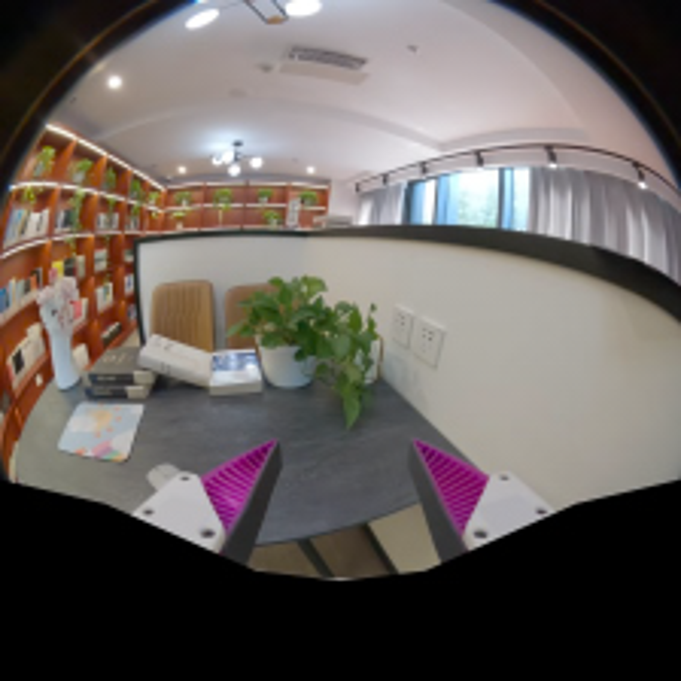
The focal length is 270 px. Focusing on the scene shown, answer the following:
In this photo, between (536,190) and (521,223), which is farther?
(521,223)

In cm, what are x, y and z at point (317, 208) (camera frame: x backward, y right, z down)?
(-446.2, -43.0, -241.4)

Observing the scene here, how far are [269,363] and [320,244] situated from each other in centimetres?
84.7

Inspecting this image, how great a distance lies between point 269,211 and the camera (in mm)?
4238

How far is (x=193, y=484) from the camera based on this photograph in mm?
86

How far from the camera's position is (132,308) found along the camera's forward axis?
2895 millimetres

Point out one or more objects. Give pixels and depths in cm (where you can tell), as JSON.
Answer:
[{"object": "colourful paper", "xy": [101, 433]}, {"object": "potted green plant", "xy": [314, 329], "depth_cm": 58.7}, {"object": "open book", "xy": [208, 366], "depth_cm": 66.9}, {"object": "small dark box", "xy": [123, 384], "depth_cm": 50.9}, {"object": "white partition wall", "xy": [487, 335], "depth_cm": 42.2}, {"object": "dark grey table", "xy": [335, 436], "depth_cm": 52.3}]

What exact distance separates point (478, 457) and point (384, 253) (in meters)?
0.58

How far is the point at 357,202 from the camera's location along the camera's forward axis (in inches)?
177.34

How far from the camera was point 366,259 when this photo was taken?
2.804 ft

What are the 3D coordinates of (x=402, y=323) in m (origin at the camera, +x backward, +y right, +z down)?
(-0.676, 0.159, -0.041)

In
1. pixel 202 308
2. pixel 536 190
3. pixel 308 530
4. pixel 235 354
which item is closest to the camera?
pixel 308 530

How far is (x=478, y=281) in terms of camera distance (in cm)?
43.2

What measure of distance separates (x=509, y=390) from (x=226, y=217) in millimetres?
4854

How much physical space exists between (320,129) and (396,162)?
121.1cm

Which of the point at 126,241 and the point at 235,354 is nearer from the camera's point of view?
the point at 235,354

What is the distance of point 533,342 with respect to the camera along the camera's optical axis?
1.080 feet

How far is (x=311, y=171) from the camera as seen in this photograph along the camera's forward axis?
3729 mm
